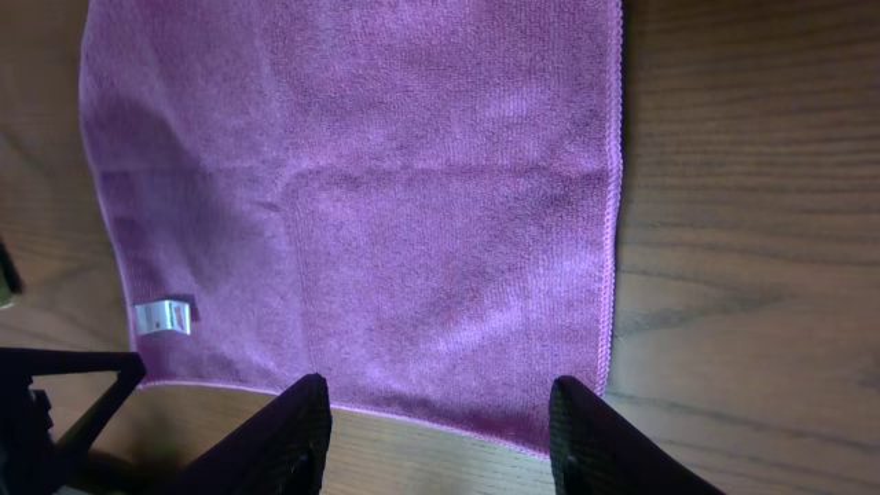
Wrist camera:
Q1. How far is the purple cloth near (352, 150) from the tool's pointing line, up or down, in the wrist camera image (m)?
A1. Up 0.02 meters

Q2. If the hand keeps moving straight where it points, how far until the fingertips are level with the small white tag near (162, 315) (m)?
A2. About 0.18 meters

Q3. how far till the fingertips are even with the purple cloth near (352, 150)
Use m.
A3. About 0.15 meters

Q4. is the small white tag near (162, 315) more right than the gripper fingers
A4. No

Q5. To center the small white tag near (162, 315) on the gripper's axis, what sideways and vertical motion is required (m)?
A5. Left 0.19 meters and down 0.10 meters

